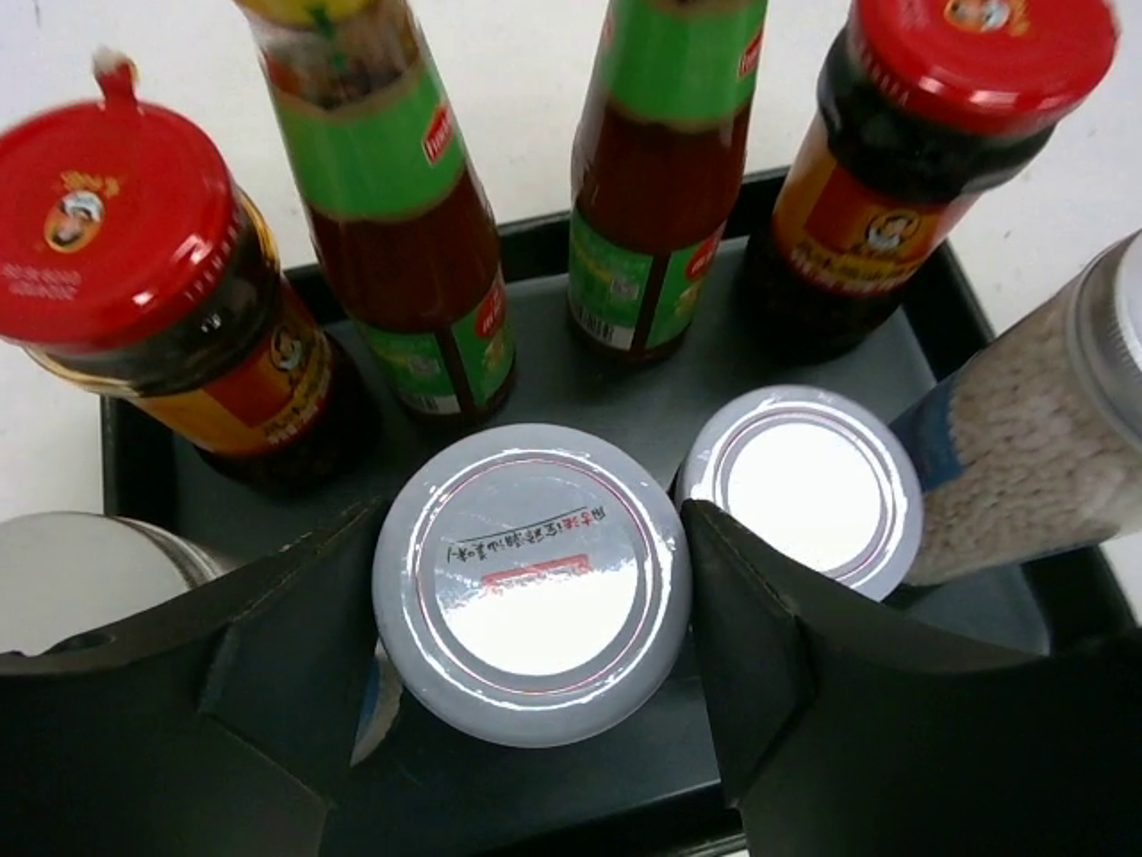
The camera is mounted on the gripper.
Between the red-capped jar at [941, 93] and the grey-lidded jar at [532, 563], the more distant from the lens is the red-capped jar.
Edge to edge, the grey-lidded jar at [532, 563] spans 5.9 centimeters.
